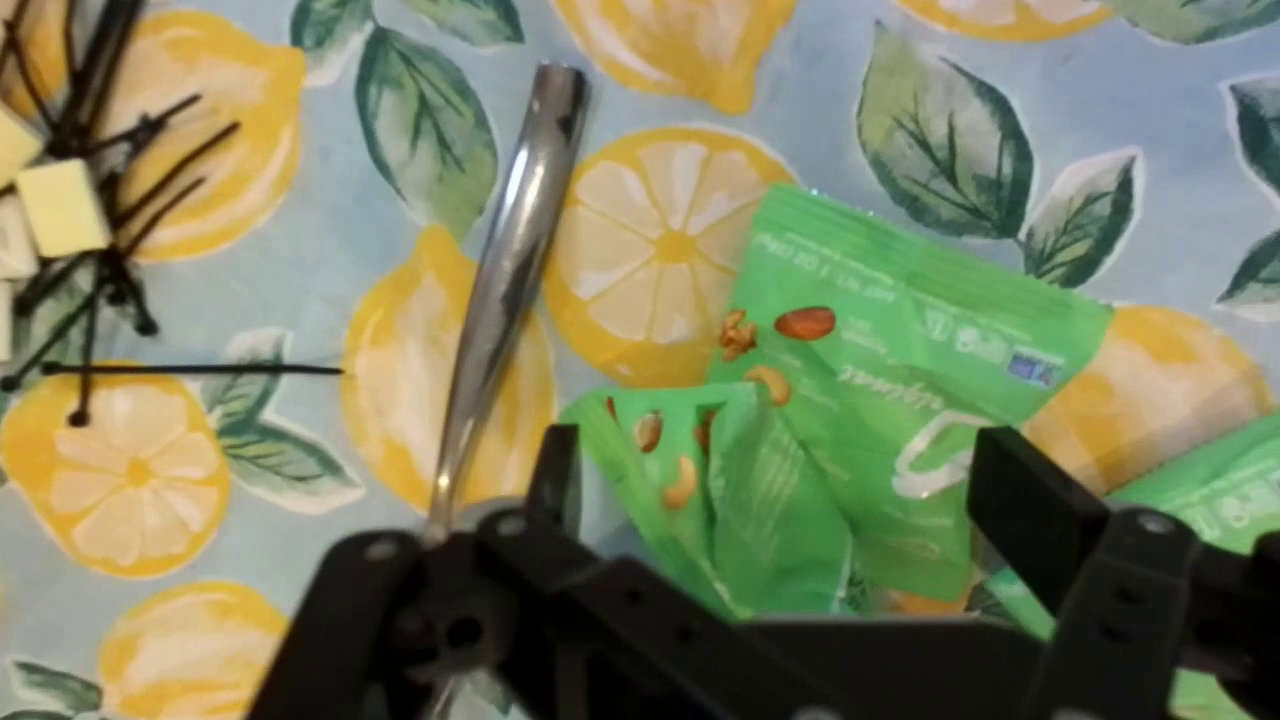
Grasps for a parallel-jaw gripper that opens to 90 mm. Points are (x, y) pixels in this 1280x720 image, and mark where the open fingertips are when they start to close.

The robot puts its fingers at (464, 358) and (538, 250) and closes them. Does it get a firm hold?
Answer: No

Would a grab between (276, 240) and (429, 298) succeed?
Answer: No

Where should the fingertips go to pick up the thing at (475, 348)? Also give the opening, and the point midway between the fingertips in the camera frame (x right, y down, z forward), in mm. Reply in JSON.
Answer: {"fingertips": [[437, 286], [565, 325]], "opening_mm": 38, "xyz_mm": [-40, -16, 208]}

